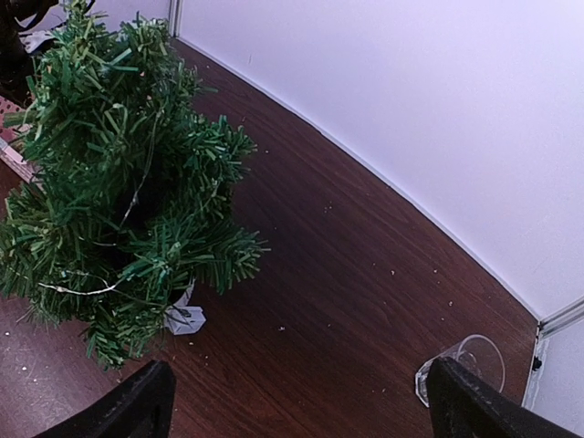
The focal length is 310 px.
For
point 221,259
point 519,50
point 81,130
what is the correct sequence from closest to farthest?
1. point 81,130
2. point 221,259
3. point 519,50

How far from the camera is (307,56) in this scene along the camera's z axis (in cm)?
55.6

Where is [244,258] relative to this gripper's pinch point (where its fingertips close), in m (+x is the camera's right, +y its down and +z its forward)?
(-0.030, -0.032, 0.073)

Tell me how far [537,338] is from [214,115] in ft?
2.485

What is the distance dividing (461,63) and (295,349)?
471 mm

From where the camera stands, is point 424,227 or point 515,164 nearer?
point 515,164

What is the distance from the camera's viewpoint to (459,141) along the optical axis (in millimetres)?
462

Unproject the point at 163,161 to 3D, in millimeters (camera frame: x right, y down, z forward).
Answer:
(-67, -28, 145)

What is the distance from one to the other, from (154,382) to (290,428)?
10.05 inches

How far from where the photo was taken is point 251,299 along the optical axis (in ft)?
1.151

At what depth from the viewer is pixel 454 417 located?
75 mm

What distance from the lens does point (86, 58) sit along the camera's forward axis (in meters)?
0.094

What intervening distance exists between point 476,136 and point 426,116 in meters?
0.093

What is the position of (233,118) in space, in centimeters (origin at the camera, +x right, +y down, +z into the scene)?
(-11.7, -18.2, 54.4)

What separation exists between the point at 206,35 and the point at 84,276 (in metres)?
0.758

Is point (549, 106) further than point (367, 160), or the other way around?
point (367, 160)

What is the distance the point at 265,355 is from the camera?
1.035 feet

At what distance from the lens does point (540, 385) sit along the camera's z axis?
387 mm

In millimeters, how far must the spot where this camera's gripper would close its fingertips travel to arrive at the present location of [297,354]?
255

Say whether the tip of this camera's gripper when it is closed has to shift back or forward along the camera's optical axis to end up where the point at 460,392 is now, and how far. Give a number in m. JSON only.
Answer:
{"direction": "back", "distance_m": 0.019}

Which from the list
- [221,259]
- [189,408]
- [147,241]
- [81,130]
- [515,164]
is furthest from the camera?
[515,164]

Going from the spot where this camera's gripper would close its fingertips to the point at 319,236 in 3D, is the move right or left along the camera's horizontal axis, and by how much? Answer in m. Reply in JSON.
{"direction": "right", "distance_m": 0.031}

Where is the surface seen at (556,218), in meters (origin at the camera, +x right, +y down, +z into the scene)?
(0.444, 0.003, 0.399)

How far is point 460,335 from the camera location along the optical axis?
1.310 ft

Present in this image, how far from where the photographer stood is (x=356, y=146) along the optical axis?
1.961 ft

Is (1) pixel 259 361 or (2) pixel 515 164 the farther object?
(2) pixel 515 164

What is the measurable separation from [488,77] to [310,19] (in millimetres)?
337
